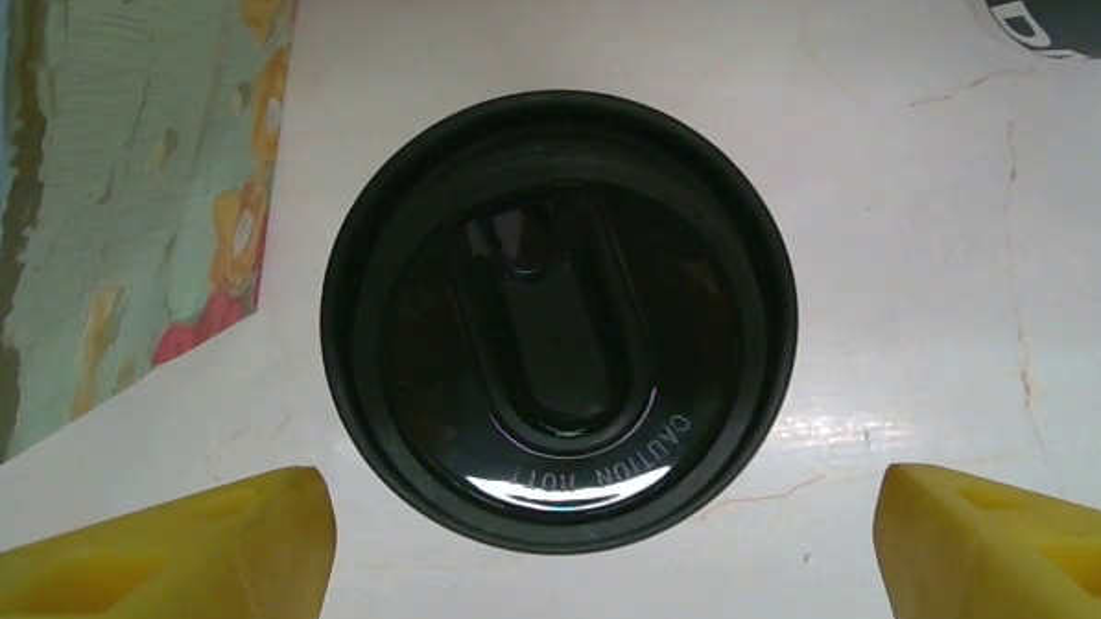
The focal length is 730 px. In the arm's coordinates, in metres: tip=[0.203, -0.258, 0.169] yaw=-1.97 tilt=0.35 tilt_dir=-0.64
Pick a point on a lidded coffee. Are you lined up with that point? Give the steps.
Lidded coffee: at (557, 319)
Going straight down, the gripper lands at: (587, 418)
Offset right in the image ≈ -0.005 m
Offset up in the image ≈ 0.017 m
Image right, in the arm's axes = (cos(yaw), sin(yaw)) = (cos(-1.97), sin(-1.97)) = (-0.389, -0.921)
Image up, in the arm's axes = (-sin(yaw), cos(yaw)) = (0.921, -0.389)
Move = offset right * image right + offset up * image up = -0.005 * (-0.389, -0.921) + 0.017 * (0.921, -0.389) = (0.018, -0.002) m
New position = tip + move = (0.203, -0.258) + (0.018, -0.002) = (0.221, -0.260) m
Length of the move = sqrt(0.018^2 + (-0.002)^2) = 0.018 m
Lined up (within 0.02 m)? 0.018 < 0.02, so yes
